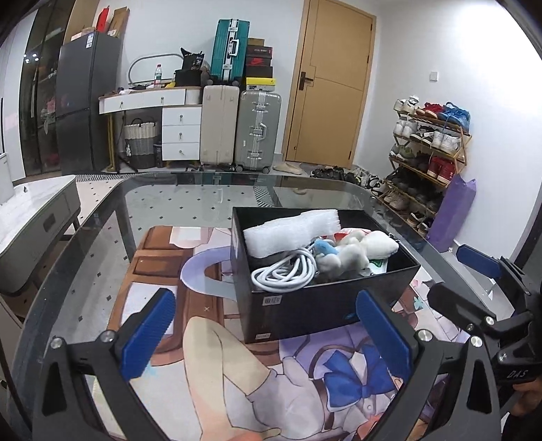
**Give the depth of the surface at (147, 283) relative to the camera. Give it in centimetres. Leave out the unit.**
20.4

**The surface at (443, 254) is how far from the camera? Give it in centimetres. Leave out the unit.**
117.9

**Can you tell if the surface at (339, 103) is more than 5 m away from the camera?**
No

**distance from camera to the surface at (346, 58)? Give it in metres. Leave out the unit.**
1.845

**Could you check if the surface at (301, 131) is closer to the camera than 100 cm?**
No

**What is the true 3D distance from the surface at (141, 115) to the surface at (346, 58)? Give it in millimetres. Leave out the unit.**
2327

